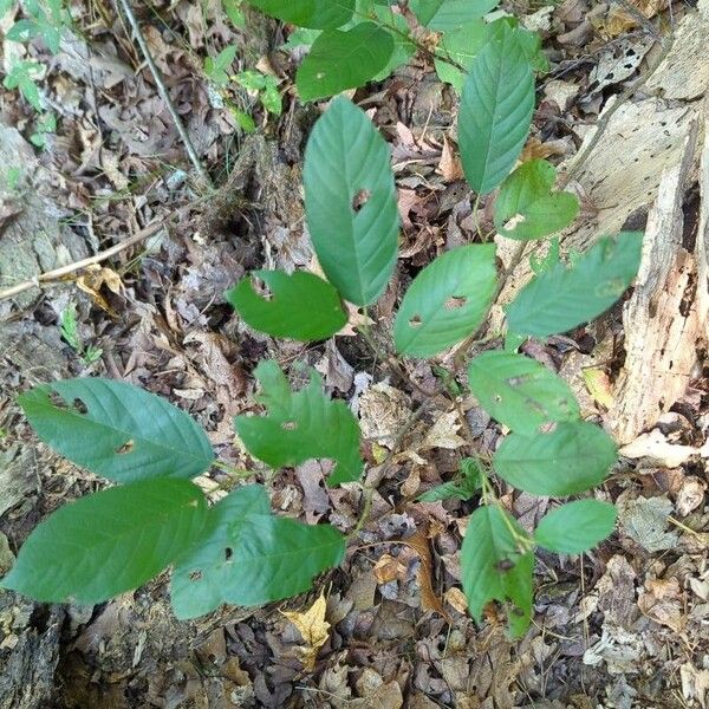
Operator: I'd like the distance from the camera to the green leaf at pixel column 343, row 195. Measure in cm. Just the number.
Robot: 46.7
Operator: I'd like the distance from the camera to the yellow dried leaf at pixel column 311, row 630. Measure in cm. Just the number.
Robot: 80.2
Operator: closer one? the twig at pixel column 388, row 464 / the decaying log at pixel column 661, row 311
Robot: twig
Operator: So how far away from us is point column 259, row 344 in this picture, in cm? Just the number.
Robot: 91.6
Operator: Point column 430, row 586 vs point column 286, row 327, which is nearer the lens?
Robot: point column 286, row 327
Operator: How far is point column 672, row 58 from me, looking through this camera, in cm? Just the number.
Robot: 72.0
Operator: Kindly provide the distance between the decaying log at pixel column 661, row 311 and the yellow dried leaf at pixel column 311, row 630. Measure in cm. Just the number.
Robot: 38.4
Operator: Determine the distance from the twig at pixel column 388, row 464 to the green leaf at pixel column 343, row 195. Measure in cm. Just the number.
Robot: 17.2
